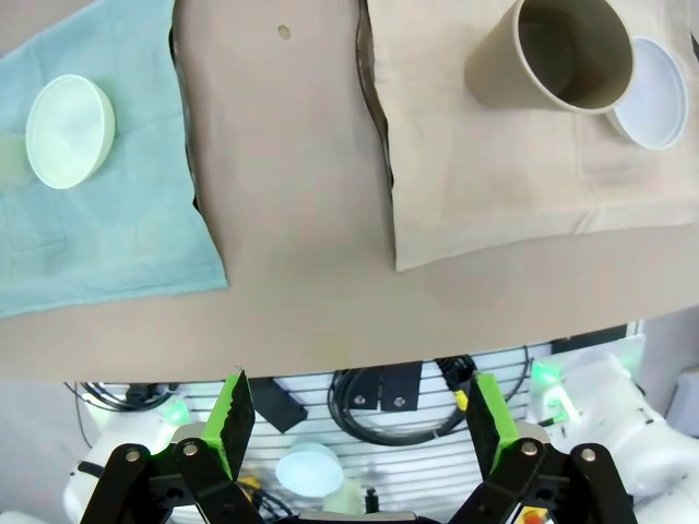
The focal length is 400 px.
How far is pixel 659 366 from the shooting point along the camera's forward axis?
1426 mm

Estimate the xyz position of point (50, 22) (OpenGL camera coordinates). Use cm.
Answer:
(-35.6, 29.6, -30.2)

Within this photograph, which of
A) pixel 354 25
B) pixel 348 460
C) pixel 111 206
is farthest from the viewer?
pixel 348 460

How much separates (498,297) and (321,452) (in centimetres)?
39.5

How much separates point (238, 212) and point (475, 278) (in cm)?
25.1

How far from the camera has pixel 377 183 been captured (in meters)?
0.370

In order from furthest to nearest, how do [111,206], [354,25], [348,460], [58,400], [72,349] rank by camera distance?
[58,400], [348,460], [72,349], [111,206], [354,25]

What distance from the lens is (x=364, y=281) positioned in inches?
15.82

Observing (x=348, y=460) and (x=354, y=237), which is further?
(x=348, y=460)

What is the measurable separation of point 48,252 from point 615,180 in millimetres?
652

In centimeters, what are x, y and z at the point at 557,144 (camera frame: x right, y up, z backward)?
(20.5, 12.5, -34.3)

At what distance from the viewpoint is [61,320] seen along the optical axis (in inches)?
16.76

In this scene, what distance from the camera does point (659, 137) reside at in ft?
0.982

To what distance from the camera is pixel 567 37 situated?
0.832ft

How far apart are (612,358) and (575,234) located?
1.132 feet

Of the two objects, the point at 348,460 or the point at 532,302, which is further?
the point at 348,460

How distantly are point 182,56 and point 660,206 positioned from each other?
21.21 inches

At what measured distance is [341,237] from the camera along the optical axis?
0.388 metres

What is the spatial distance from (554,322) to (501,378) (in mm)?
228

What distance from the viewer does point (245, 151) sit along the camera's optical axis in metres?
0.361

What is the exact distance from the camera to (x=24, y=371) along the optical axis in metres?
0.458

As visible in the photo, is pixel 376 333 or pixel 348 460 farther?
pixel 348 460

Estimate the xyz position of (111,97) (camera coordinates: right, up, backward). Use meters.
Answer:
(-0.249, 0.181, -0.334)
